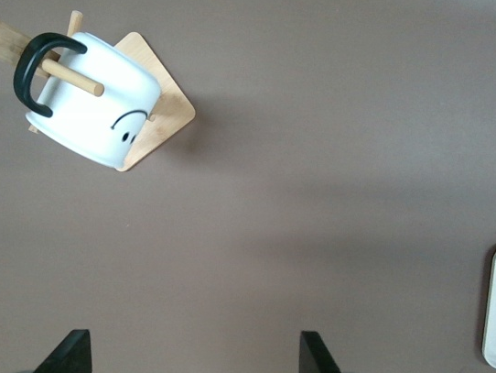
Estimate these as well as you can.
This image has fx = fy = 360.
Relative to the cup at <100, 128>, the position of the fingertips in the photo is lower.
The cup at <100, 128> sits 20.1 cm from the gripper's fingertips.
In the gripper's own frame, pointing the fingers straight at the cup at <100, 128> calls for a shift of 8.6 cm left and 12.2 cm up.
